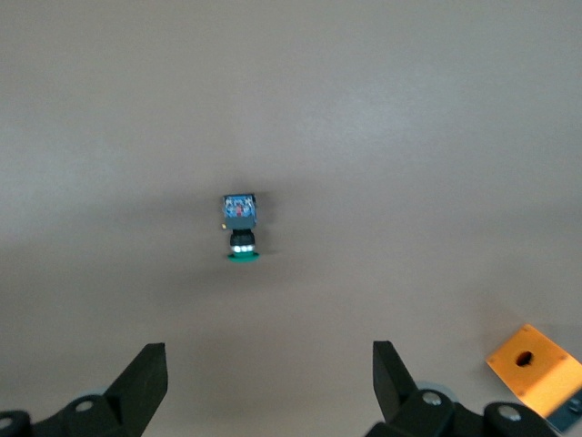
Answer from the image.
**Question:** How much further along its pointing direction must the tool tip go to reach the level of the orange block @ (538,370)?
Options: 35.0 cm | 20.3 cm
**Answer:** 20.3 cm

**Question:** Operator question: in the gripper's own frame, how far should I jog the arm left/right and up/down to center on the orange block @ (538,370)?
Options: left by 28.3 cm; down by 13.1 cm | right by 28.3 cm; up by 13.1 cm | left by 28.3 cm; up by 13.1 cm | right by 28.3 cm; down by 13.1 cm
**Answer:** right by 28.3 cm; down by 13.1 cm

